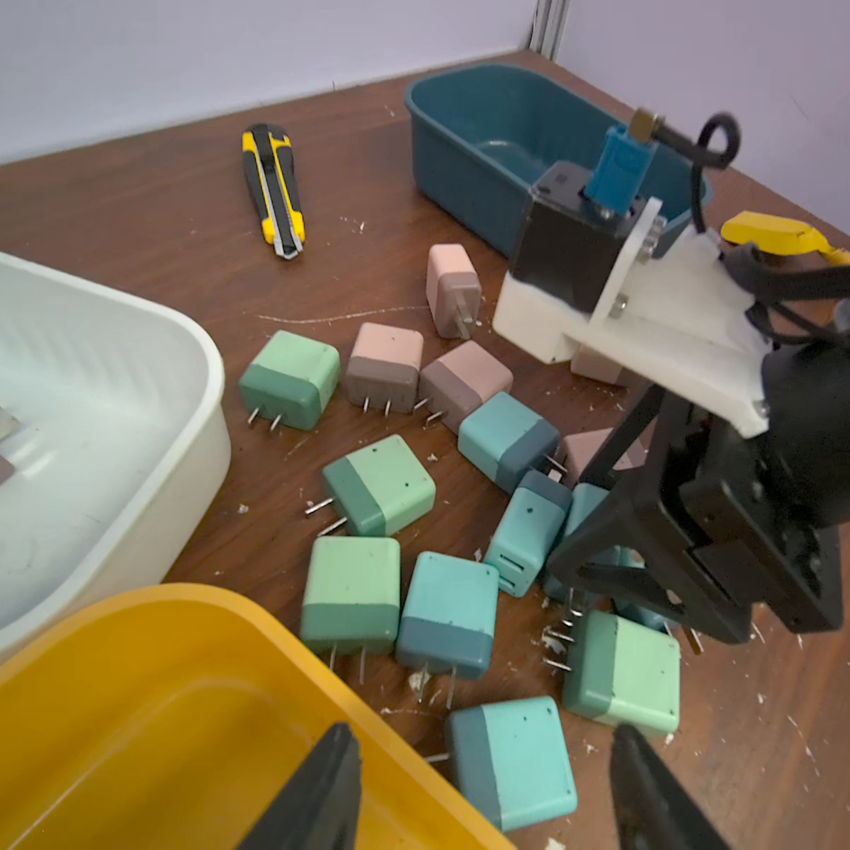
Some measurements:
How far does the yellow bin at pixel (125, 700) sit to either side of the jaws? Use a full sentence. The lateral move that lines the hand up with the yellow bin at pixel (125, 700) is 13.5 centimeters left.
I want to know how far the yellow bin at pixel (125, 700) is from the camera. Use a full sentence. The yellow bin at pixel (125, 700) appears at a camera distance of 18.3 centimeters.
